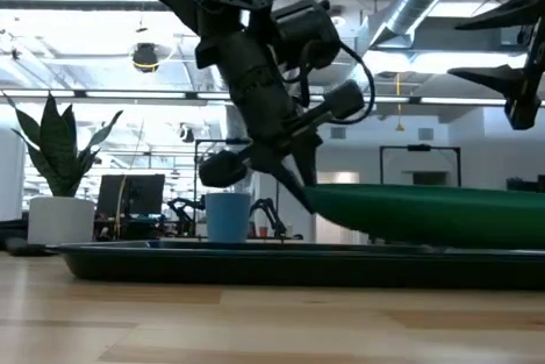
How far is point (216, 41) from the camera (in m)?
0.404
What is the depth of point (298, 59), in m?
0.414
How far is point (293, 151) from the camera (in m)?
0.371
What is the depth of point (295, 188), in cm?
38.2
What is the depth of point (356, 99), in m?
0.347
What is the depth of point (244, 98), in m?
0.391
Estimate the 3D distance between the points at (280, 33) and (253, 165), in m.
0.144
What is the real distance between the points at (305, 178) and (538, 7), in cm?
27.4
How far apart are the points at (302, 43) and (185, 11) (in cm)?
13.5
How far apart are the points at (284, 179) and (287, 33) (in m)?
0.156
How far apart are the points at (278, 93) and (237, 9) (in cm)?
10.4
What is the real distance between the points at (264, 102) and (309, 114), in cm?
4.8
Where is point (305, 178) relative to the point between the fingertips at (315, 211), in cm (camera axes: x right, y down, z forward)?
-1.3, -3.3, -1.3
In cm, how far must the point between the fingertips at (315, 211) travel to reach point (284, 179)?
4.7
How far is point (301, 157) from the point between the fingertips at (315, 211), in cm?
5.9
